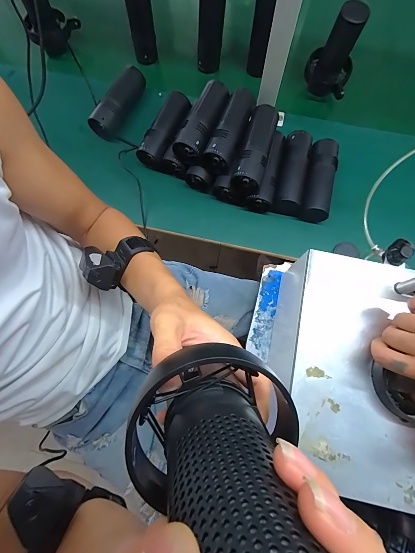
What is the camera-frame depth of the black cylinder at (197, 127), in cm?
52.6
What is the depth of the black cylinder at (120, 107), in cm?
59.7
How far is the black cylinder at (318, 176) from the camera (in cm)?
54.4
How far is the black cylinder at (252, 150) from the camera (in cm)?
51.9
